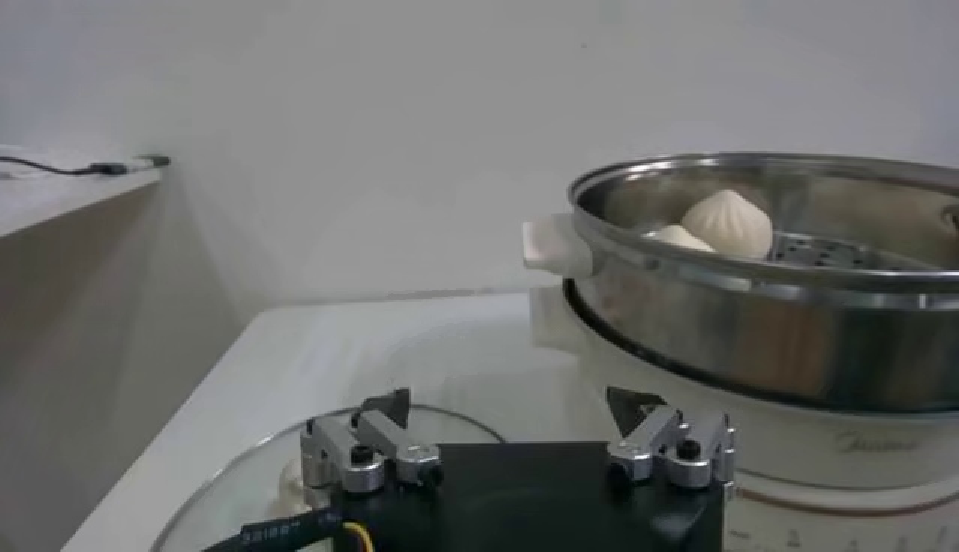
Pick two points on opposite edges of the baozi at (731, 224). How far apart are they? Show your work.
Physical span ≈ 6.9 cm
Endpoints: (699, 202), (768, 251)
Span in pixels = √((768 − 699)² + (251 − 202)²) = 85 px
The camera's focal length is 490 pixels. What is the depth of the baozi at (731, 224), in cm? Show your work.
Distance = focal length × physical span / span in pixels = 490 × 6.9 / 85 = 39.8 cm
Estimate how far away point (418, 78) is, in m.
0.608
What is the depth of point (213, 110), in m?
0.618
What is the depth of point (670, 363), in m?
0.275
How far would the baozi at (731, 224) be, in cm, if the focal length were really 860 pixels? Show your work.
Distance = focal length × physical span / span in pixels = 860 × 6.9 / 85 = 69.8 cm
